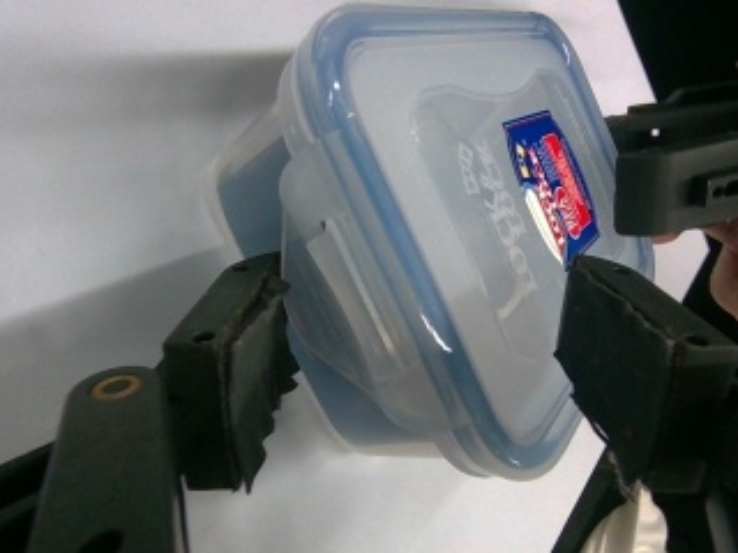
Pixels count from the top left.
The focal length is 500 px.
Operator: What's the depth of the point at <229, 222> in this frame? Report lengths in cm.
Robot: It's about 11.5 centimeters away.
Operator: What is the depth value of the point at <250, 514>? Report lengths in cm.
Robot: I'd say 10.2 centimeters.
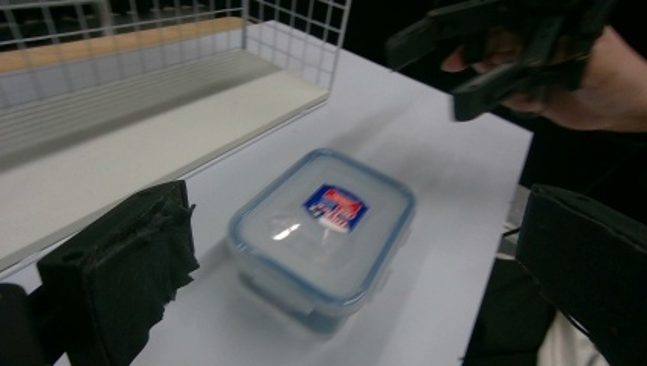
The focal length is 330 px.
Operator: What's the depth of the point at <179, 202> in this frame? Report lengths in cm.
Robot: It's about 8.6 centimeters away.
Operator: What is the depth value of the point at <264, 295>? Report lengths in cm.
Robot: I'd say 21.7 centimeters.
